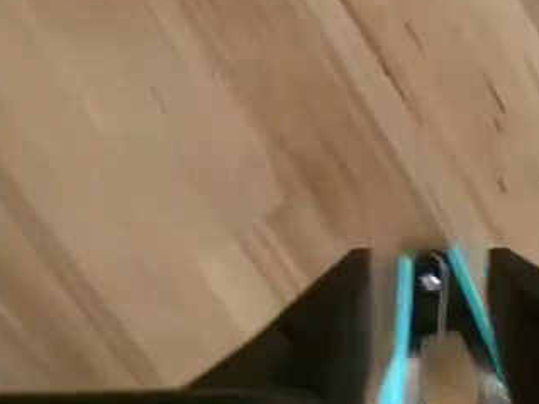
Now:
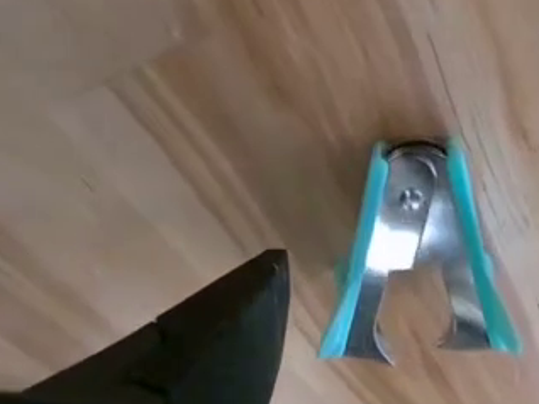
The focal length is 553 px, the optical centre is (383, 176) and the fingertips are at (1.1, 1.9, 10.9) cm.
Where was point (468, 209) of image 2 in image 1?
[472, 294]
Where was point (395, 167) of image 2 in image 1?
[416, 262]
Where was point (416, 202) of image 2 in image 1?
[433, 286]
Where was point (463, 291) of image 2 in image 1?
[485, 367]
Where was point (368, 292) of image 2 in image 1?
[413, 367]
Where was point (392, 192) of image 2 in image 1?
[416, 282]
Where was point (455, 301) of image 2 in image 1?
[482, 376]
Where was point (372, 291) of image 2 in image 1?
[415, 365]
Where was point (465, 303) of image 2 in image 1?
[489, 376]
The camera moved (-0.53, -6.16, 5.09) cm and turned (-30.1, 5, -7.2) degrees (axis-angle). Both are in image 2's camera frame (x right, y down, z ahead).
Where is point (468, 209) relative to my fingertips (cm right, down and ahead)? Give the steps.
Match in image 1: (472, 294)
Lens distortion: small
Without the rotation = (472, 294) rotated by (30.1, -5, 7.2) degrees = (427, 4)
Parallax in y = 4 - 209 = -205 px
Pixels from centre = 4 - 176 = -172 px
Depth = (focal length * move down - pixels from centre * move ahead) / parallax = (553 * (-6.16) - (-172) * 5.09) / (-205) = (-3406.48 - (-875.48)) / (-205) = -2531 / (-205) = 12.3 cm
Right of the camera = (x - centre x) * depth / focal length = (468 - 383) * 12.3 / 553 = 1.9 cm
Down from the camera = (y - centre y) * depth / focal length = (209 - 176) * 12.3 / 553 = 0.7 cm
From the fingertips = (right, down, depth) - fingertips = (1.9, 0.7, 12.3) - (1.1, 1.9, 10.9) = (0.8, -1.2, 1.4) cm
Would closing now pinch that exact spot? no
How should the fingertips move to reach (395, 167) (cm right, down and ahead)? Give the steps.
Match in image 1: (416, 262)
Lens distortion: small
Without the rotation = (416, 262) rotated by (30.1, -5, 7.2) degrees = (375, -38)
Parallax in y = -38 - 167 = -205 px
Pixels from centre = -38 - 176 = -214 px
Depth = (focal length * move down - pixels from centre * move ahead) / parallax = (553 * (-6.16) - (-214) * 5.09) / (-205) = (-3406.48 - (-1089.26)) / (-205) = -2317.22 / (-205) = 11.3 cm
Right of the camera = (x - centre x) * depth / focal length = (395 - 383) * 11.3 / 553 = 0.2 cm
Down from the camera = (y - centre y) * depth / focal length = (167 - 176) * 11.3 / 553 = -0.2 cm
From the fingertips = (right, down, depth) - fingertips = (0.2, -0.2, 11.3) - (1.1, 1.9, 10.9) = (-0.9, -2.1, 0.4) cm
Would closing now pinch that exact spot? maybe
